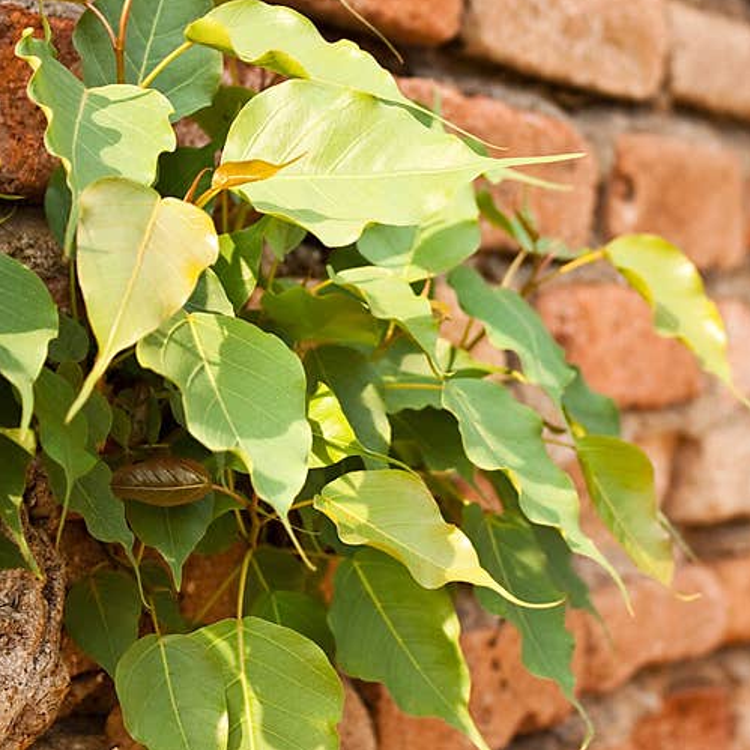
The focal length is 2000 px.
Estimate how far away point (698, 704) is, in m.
1.376
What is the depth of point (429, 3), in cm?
108.9
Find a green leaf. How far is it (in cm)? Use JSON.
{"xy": [349, 160], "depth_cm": 81.0}
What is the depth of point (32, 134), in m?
0.896
